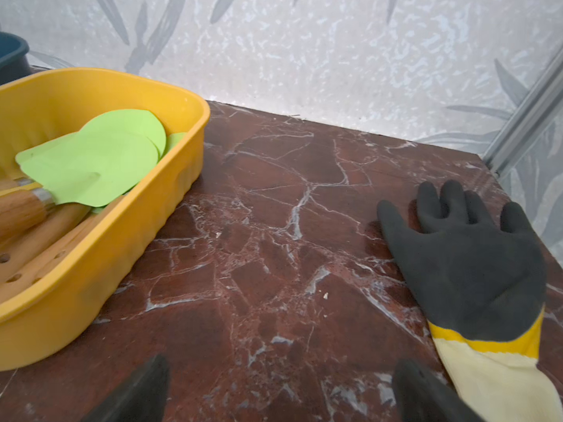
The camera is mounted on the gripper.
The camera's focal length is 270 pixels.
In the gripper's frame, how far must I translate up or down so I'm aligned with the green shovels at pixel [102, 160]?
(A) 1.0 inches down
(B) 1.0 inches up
B
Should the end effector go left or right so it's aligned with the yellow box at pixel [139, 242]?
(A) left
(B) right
A
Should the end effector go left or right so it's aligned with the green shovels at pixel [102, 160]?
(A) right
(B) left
B
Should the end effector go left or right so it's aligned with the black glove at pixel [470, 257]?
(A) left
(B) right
B
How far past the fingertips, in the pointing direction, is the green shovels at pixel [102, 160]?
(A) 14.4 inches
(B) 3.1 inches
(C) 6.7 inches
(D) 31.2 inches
C
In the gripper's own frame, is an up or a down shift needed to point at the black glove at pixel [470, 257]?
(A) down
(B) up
A
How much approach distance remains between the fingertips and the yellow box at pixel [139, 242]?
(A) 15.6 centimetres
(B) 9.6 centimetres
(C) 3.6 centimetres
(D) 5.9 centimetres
B
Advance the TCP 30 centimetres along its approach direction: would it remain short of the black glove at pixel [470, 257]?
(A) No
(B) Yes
A
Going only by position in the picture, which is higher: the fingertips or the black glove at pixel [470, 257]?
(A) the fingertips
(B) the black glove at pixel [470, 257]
B
